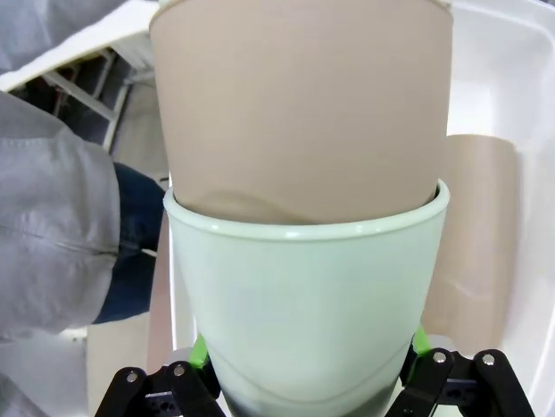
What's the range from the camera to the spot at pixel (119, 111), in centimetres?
191.3 centimetres
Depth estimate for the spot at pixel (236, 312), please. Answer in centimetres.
7.8 centimetres
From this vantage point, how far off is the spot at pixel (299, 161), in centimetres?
6.4 centimetres
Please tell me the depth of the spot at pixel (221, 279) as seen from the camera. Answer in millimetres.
76 millimetres
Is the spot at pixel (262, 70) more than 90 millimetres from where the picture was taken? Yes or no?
no
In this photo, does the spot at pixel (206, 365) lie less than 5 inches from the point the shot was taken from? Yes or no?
yes
